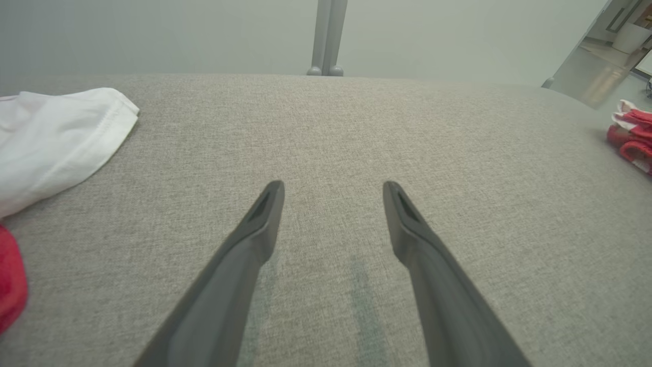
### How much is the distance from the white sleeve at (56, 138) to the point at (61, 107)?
1.1 inches.

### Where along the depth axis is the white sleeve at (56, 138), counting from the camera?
5.2 inches.

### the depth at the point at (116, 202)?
5.2 inches.

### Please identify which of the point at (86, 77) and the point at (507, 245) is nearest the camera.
The point at (507, 245).

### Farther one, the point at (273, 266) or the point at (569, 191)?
The point at (569, 191).

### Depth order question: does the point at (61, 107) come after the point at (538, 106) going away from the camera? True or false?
False.

